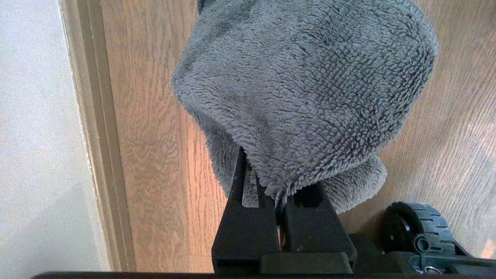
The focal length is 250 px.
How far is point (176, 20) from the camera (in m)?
0.41
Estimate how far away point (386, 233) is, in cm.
52.2
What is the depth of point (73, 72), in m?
0.39
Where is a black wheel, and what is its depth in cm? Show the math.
Pixel: (410, 219)
Edges: (380, 227), (449, 229)
Apparent span = sqrt((449 - 380)^2 + (229 - 227)^2) = 69 px
Real span: about 13.1 cm
Distance from the camera = focal length * real span / apparent span = 250 * 13.1 / 69 = 47.5 cm
